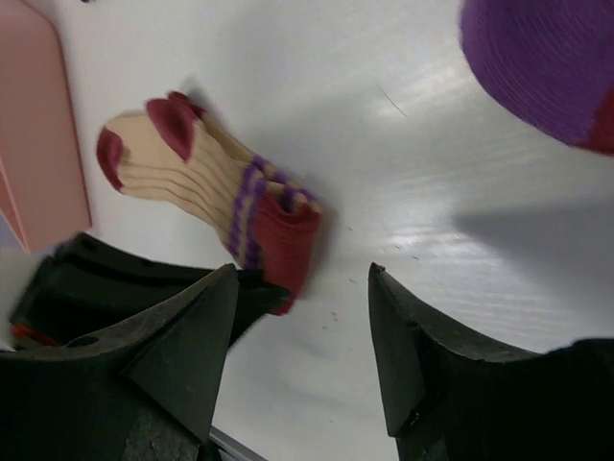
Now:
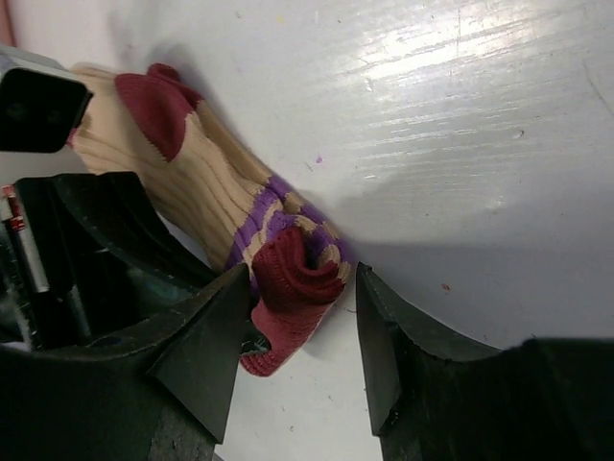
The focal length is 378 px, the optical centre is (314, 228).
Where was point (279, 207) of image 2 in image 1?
[260, 176]
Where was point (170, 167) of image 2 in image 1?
[187, 167]
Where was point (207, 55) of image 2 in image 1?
[207, 81]
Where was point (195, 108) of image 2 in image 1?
[200, 117]
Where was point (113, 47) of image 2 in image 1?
[147, 88]
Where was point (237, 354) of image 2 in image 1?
on the gripper
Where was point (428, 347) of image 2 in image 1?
on the gripper
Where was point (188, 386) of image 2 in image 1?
on the gripper
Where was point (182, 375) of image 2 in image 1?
on the gripper
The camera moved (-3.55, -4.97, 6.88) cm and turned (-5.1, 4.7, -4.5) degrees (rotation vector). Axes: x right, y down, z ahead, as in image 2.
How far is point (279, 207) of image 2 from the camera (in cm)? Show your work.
In image 1: (260, 176)
Lens distortion: small
With the camera's turn undone = (260, 176) rotated by (5.1, -4.7, 4.5) degrees = (232, 135)
Disparity in y = 135 − 207 = -72 px
Pixels from centre = 135 − 228 = -93 px
Depth = (focal length × move down − pixels from centre × move ahead) ÷ disparity = (378 × (-4.97) − (-93) × 6.88) ÷ (-72) = (-1878.66 − (-639.84)) ÷ (-72) = -1238.82 ÷ (-72) = 17.2 cm
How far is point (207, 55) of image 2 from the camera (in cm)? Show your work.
In image 1: (207, 81)
Lens distortion: small
With the camera's turn undone = (207, 81) rotated by (5.1, -4.7, 4.5) degrees = (182, 26)
Disparity in y = 26 − 55 = -29 px
Pixels from centre = 26 − 228 = -202 px
Depth = (focal length × move down − pixels from centre × move ahead) ÷ disparity = (378 × (-4.97) − (-202) × 6.88) ÷ (-29) = (-1878.66 − (-1389.76)) ÷ (-29) = -488.9 ÷ (-29) = 16.9 cm
